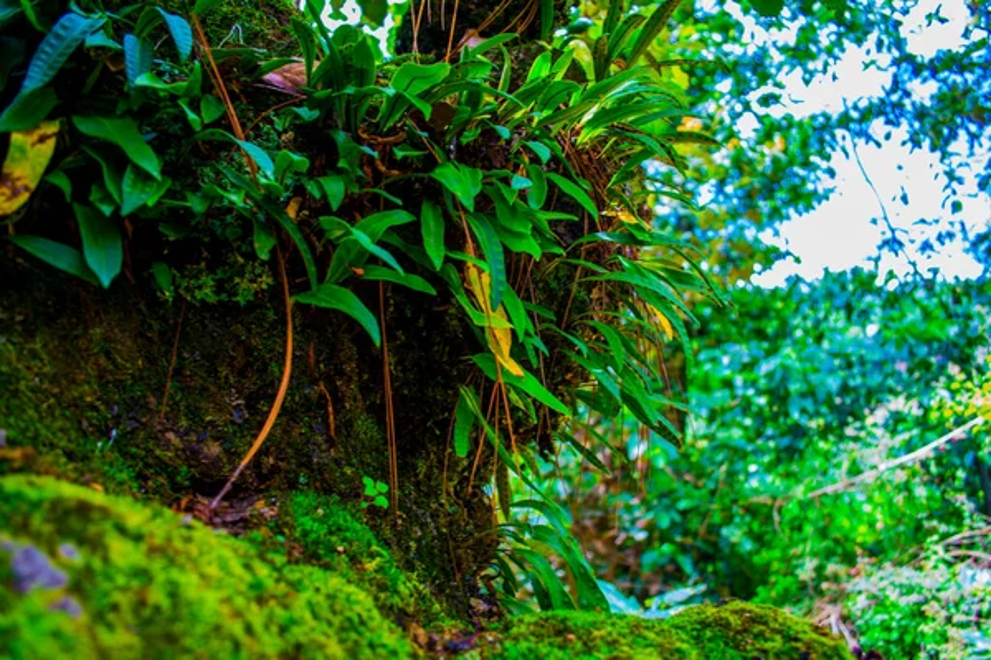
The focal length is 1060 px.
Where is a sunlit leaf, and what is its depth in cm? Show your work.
Position in the image: (342, 306)
Endpoints: (309, 291), (380, 332)
Size in the image = √((380 - 309)² + (332 - 291)²) = 82 px
Actual size ≈ 5.8 cm
Depth = focal length × actual size / size in the image = 1060 × 5.8 / 82 = 75.0 cm
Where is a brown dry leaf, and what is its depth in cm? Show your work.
Position in the image: (499, 315)
Endpoints: (471, 264), (514, 375)
Size in the image = √((514 - 471)² + (375 - 264)²) = 119 px
Actual size ≈ 9.3 cm
Depth = focal length × actual size / size in the image = 1060 × 9.3 / 119 = 82.8 cm
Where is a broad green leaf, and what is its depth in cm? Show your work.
Position in the image: (491, 256)
Endpoints: (481, 216), (501, 302)
Size in the image = √((501 - 481)² + (302 - 216)²) = 88 px
Actual size ≈ 6.6 cm
Depth = focal length × actual size / size in the image = 1060 × 6.6 / 88 = 79.5 cm
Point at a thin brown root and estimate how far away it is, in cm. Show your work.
Position in the image: (279, 396)
Endpoints: (213, 509), (279, 248)
Size in the image = √((279 - 213)² + (509 - 248)²) = 269 px
Actual size ≈ 19.2 cm
Depth = focal length × actual size / size in the image = 1060 × 19.2 / 269 = 75.7 cm
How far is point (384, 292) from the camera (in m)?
0.828
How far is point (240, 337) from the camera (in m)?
0.771
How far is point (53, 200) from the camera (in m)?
0.687
